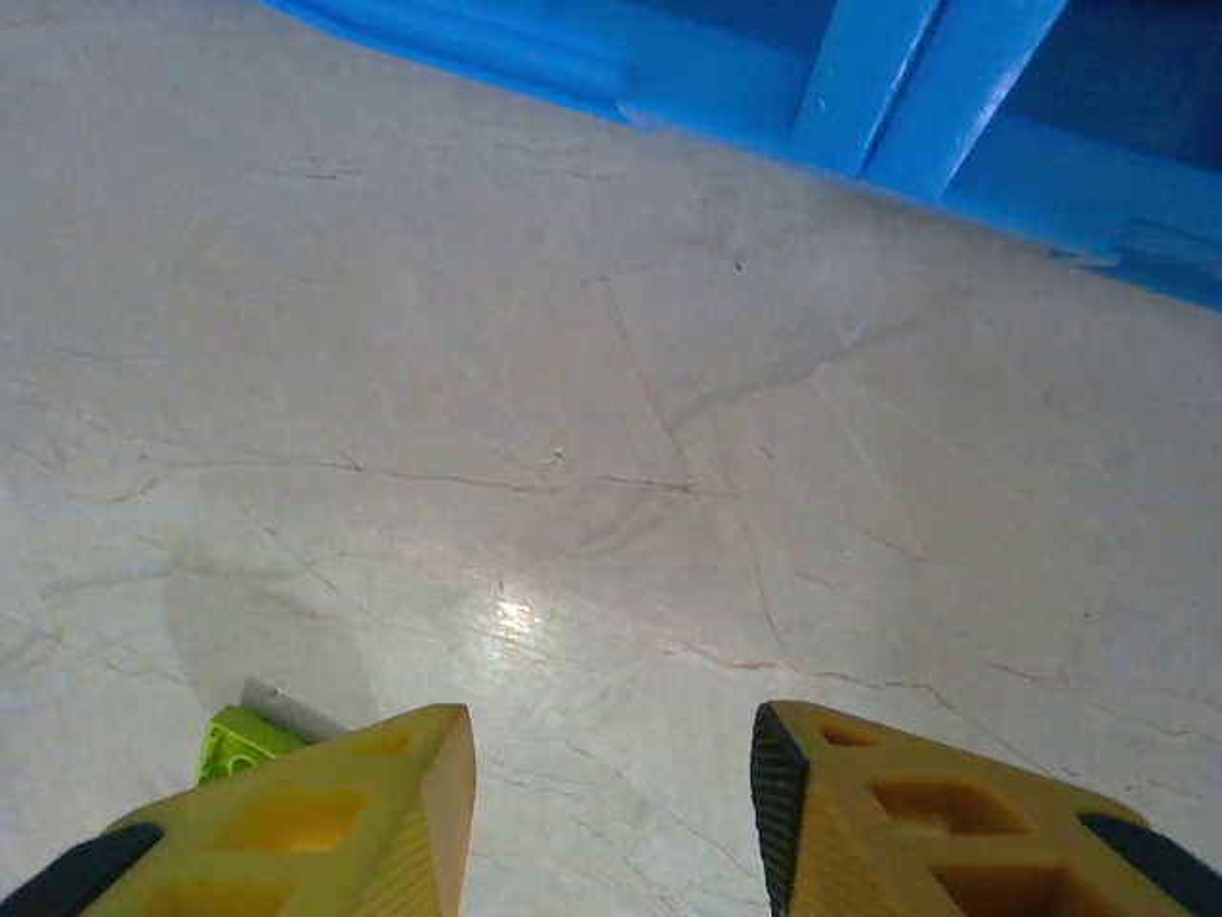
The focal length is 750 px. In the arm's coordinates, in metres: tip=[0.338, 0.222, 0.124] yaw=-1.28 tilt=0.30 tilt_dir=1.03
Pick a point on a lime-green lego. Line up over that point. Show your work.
Lime-green lego: pixel (239, 744)
Where the gripper would land: (697, 497)
Gap right in the image ~ -0.151 m
Gap up in the image ~ -0.093 m
Image right, in the arm's axes = (cos(yaw), sin(yaw)) = (cos(-1.28), sin(-1.28)) = (0.287, -0.958)
Image up, in the arm's axes = (-sin(yaw), cos(yaw)) = (0.958, 0.287)
Move = gap right * image right + gap up * image up = -0.151 * (0.287, -0.958) + (-0.093) * (0.958, 0.287) = (-0.132, 0.118) m
Goal = tip + move = (0.338, 0.222) + (-0.132, 0.118) = (0.206, 0.340) m
Distance to move = sqrt((-0.132)**2 + 0.118**2) = 0.177 m
Lined up to begin with (within 0.02 m)? 0.177 >= 0.02, so no
